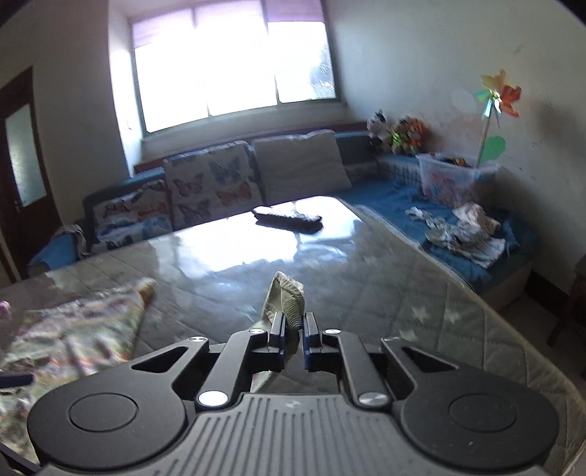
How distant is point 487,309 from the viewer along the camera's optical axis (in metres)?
0.251

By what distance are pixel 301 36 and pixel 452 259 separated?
272.0 centimetres

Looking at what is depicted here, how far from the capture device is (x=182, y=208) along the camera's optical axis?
5.525 feet

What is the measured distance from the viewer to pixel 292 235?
1.637 feet

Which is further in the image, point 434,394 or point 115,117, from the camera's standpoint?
point 115,117

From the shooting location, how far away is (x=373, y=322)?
0.900 feet

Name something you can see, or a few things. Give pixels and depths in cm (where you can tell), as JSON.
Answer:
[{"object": "clear plastic box", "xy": [447, 179]}, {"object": "paper pinwheel", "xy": [498, 95], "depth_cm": 80.0}, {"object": "blue sofa", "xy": [384, 197], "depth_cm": 152.2}, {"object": "broad window", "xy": [234, 66]}, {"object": "plain cushion", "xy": [298, 164], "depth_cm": 178.5}]

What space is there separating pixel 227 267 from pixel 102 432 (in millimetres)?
396

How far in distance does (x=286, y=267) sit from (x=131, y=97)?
8.459 feet

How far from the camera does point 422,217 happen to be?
3.882 ft

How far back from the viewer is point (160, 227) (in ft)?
5.185

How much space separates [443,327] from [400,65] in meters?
2.036

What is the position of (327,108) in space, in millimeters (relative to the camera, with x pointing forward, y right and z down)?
(2505, 357, -1495)

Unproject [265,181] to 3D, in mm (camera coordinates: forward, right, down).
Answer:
(1791, -186, -486)

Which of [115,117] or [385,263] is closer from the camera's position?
[385,263]

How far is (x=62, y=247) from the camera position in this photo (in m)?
1.237

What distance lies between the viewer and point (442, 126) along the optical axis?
1406 mm

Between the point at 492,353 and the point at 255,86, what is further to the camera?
the point at 255,86
